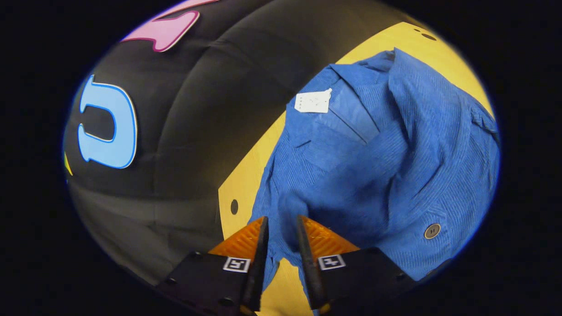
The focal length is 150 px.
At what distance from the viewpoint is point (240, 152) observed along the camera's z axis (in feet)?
1.449

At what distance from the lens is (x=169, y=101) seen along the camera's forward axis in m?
0.221

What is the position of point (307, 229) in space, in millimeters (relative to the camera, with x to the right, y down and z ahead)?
(24, 71, 112)

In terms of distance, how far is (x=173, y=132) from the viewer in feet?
0.939

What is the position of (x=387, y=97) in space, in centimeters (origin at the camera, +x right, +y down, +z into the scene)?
(16.6, -10.7, 16.2)

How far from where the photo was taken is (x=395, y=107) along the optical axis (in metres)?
0.151

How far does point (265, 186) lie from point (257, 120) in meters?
0.190

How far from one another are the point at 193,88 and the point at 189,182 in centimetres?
39.7

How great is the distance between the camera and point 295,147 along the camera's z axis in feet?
0.981

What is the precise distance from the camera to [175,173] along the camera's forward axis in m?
0.397

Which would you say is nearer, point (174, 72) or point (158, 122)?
point (174, 72)

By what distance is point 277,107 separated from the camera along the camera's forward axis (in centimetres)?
35.1

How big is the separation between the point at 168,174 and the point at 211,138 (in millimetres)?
234

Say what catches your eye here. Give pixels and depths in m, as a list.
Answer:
- blue corduroy shirt (377, 174): 0.154 m

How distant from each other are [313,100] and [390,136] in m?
0.188

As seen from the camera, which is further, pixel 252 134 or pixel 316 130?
pixel 252 134

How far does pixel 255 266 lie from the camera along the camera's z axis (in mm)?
63

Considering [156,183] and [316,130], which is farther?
[156,183]
